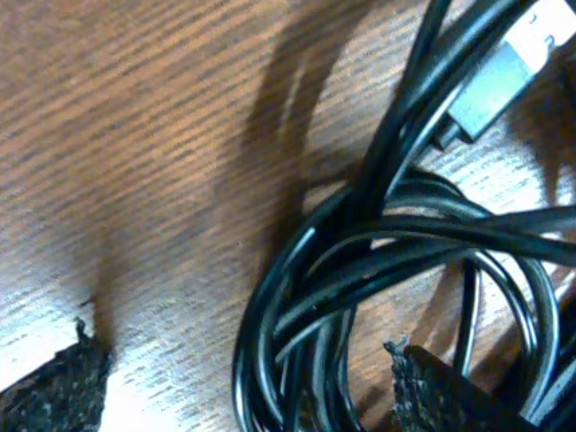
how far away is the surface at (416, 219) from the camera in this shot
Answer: 3.2 inches
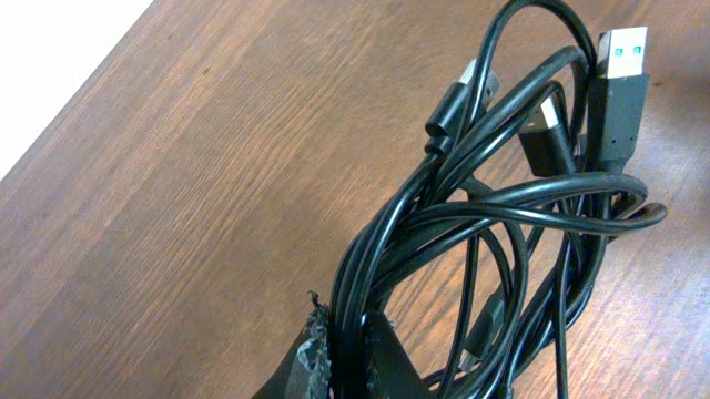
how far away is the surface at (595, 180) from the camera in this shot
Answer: 3.6 inches
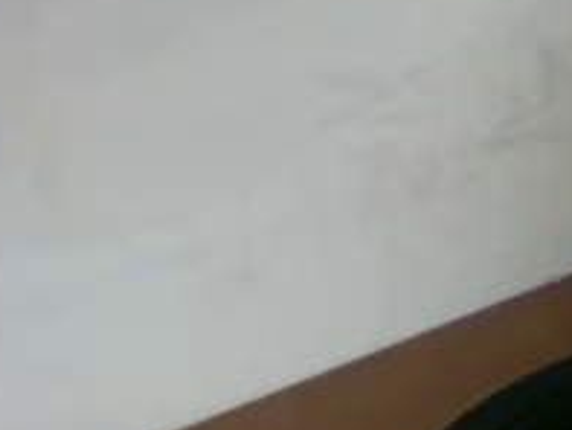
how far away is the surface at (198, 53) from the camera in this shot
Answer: 19.5 inches
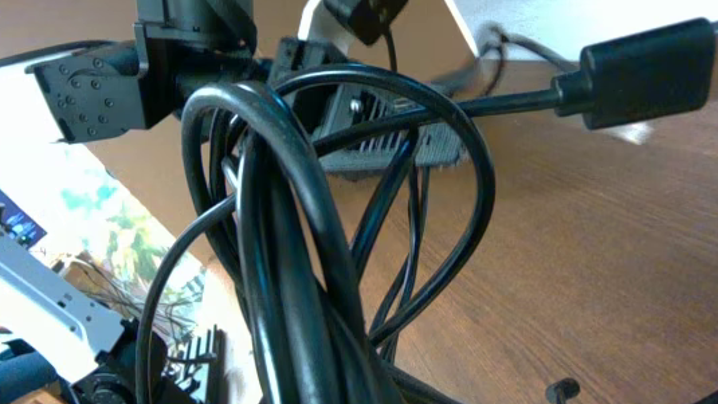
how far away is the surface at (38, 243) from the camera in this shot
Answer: 89.9 inches
